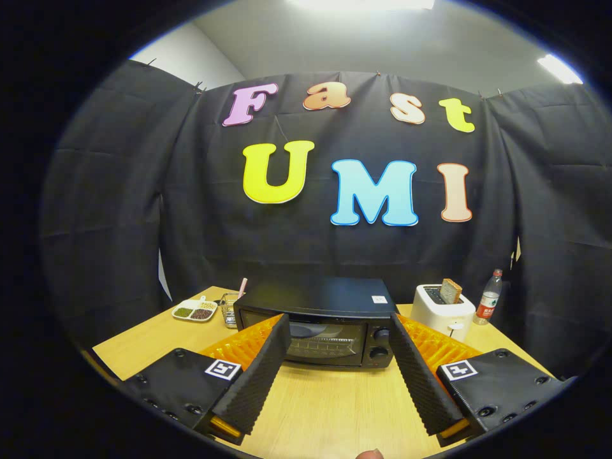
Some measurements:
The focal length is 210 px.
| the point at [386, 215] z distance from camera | 83.7 cm. |
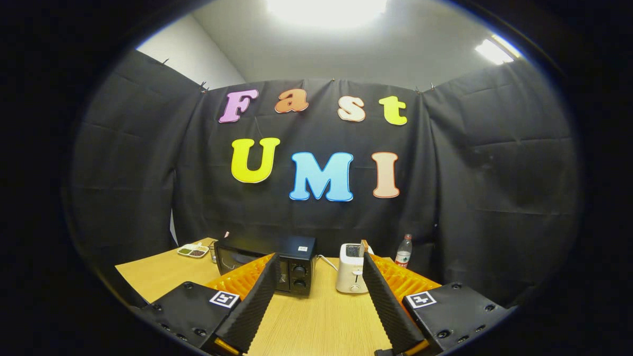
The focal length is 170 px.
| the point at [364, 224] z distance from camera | 93.4 cm. |
